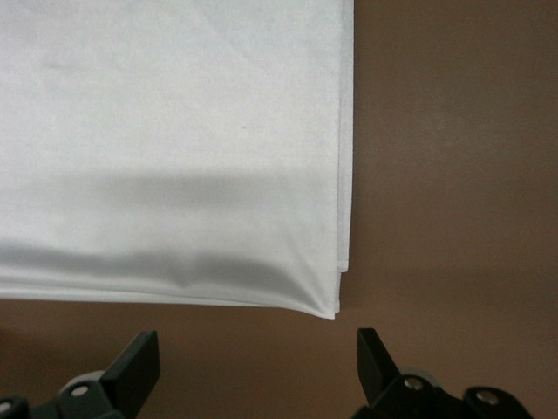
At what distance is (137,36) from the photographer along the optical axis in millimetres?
285

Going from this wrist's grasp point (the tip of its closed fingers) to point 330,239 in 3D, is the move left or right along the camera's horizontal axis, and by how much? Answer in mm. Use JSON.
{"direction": "right", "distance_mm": 52}

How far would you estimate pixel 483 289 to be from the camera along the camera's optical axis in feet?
0.939

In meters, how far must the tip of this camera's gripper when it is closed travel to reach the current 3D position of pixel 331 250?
0.131

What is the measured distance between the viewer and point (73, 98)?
0.982 ft

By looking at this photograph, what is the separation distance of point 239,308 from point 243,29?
0.242 metres

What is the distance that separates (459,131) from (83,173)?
32.9cm

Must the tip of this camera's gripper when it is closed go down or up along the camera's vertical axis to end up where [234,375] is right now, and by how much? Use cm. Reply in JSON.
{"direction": "down", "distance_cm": 9.8}

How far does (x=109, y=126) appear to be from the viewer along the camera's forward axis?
29.9cm

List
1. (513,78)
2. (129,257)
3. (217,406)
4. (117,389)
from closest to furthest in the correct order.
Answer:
1. (117,389)
2. (513,78)
3. (129,257)
4. (217,406)

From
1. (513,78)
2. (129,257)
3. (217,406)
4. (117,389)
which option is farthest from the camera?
(217,406)

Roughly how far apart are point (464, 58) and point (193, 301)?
30.3 cm

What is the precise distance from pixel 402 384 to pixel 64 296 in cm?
32.5

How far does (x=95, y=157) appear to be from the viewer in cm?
30.4

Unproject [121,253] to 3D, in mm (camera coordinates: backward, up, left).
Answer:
(-307, -39, 146)

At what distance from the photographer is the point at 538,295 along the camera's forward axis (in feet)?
0.925

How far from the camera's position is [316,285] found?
0.283 meters

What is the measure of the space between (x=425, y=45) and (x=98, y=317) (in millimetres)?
381

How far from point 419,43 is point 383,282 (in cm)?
19.9

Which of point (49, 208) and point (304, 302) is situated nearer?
point (304, 302)

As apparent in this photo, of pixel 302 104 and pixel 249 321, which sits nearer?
pixel 302 104

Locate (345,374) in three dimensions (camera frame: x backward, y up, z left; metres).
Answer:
(-0.309, -0.151, -0.060)

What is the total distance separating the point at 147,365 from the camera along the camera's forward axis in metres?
0.137

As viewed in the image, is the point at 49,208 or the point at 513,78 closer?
the point at 513,78

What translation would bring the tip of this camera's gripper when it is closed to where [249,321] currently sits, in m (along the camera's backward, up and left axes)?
(-0.149, -0.043, 0.018)

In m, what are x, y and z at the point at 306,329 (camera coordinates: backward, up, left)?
(-0.308, -0.108, -0.023)

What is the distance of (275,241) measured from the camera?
0.288 meters
